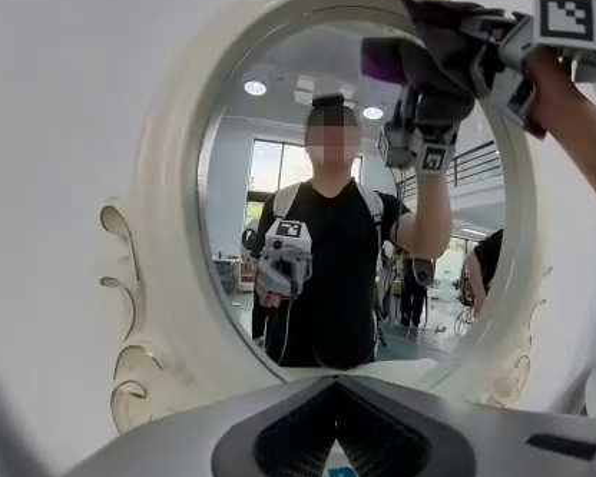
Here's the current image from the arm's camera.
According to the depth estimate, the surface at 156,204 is 174 mm from the camera.
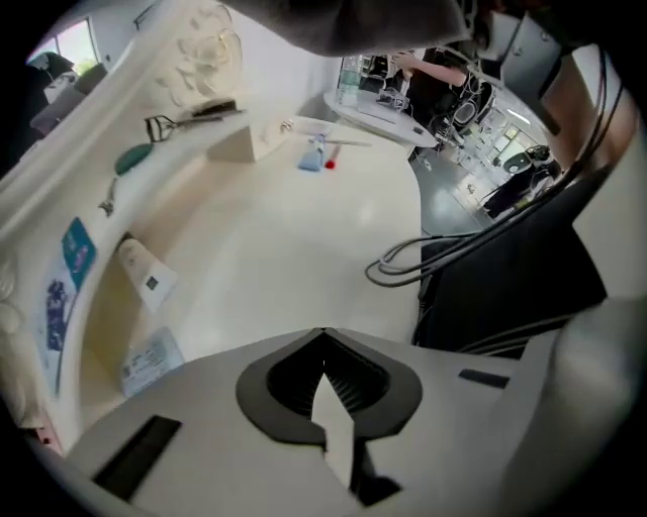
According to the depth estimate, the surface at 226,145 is 202 mm from the camera.
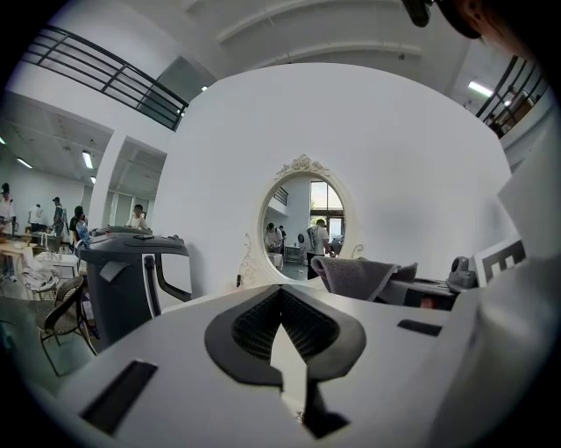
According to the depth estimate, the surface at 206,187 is 1023 mm from the camera.
